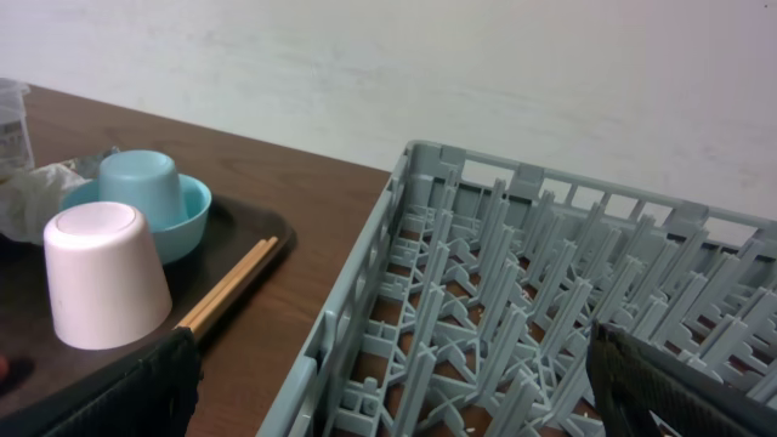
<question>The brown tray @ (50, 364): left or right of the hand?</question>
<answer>left</answer>
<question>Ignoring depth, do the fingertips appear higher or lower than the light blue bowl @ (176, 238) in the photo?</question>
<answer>lower</answer>
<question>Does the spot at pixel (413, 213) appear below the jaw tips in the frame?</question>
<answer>no</answer>
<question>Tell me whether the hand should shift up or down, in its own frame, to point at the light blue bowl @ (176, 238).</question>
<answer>down</answer>
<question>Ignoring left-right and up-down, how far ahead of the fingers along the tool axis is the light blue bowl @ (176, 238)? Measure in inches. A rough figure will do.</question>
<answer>9 inches</answer>
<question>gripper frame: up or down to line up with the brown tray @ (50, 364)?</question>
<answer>down</answer>
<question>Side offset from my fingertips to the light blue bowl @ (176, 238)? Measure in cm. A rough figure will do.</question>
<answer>left by 18 centimeters</answer>
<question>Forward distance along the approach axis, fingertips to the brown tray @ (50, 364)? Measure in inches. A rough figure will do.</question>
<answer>5 inches</answer>
